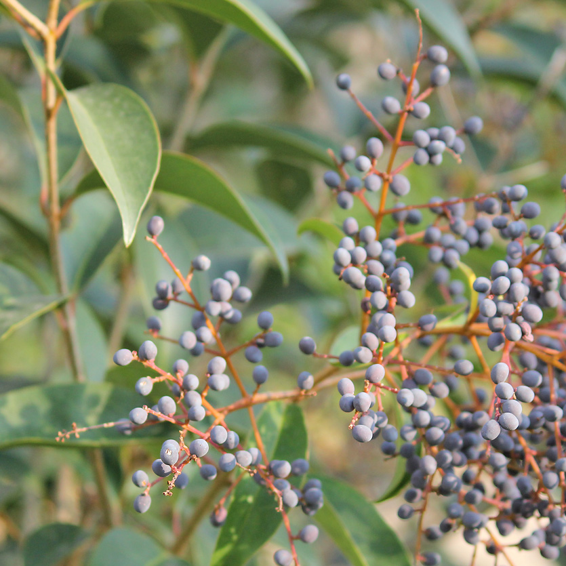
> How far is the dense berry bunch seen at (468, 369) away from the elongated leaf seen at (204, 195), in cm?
11.6 cm
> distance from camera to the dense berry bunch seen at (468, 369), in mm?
328 mm
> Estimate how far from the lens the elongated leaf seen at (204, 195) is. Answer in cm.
38.1 cm
